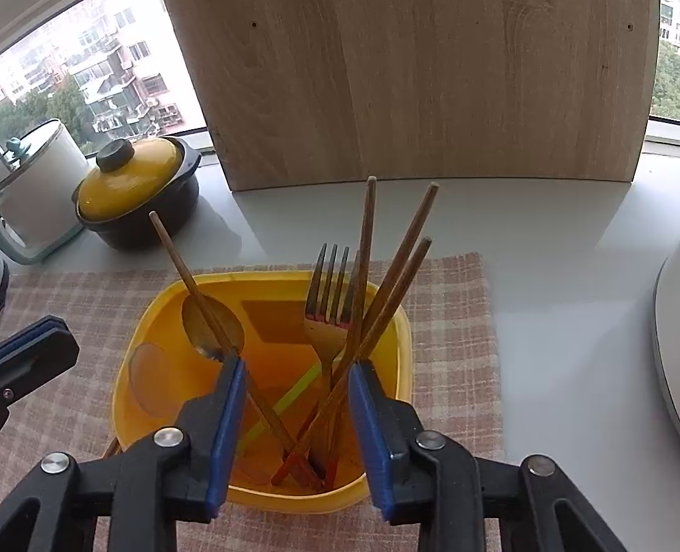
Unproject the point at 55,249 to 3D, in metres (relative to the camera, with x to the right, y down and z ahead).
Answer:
(-0.443, -0.040, 0.475)

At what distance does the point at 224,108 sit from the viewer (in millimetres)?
391

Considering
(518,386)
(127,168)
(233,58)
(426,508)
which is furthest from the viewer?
(127,168)

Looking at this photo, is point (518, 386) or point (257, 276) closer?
point (257, 276)

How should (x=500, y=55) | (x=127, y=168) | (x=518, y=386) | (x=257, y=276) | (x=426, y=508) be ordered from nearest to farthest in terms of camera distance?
(x=426, y=508)
(x=257, y=276)
(x=518, y=386)
(x=500, y=55)
(x=127, y=168)

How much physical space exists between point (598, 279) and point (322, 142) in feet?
1.12

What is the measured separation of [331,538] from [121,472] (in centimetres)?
23.0

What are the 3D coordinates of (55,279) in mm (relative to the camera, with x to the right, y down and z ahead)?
(-403, 7, 432)

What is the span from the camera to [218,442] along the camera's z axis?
0.255 feet

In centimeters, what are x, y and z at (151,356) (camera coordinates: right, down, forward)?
(-10.7, 4.8, 19.7)

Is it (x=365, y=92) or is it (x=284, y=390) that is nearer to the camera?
(x=284, y=390)

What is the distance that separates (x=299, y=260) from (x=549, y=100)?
0.34 meters

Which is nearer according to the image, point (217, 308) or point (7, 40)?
point (217, 308)

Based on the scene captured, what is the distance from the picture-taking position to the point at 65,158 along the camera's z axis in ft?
1.41

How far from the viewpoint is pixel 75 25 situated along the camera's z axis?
379 millimetres

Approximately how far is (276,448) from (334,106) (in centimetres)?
34.0

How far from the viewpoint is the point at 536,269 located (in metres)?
0.35

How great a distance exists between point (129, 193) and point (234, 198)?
0.14m

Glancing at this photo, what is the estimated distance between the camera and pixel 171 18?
306 millimetres

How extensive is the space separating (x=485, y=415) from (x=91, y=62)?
0.70 metres

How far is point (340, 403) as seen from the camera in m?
0.21

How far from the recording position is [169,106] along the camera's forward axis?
1.725 feet

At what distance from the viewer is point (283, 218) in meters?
0.44
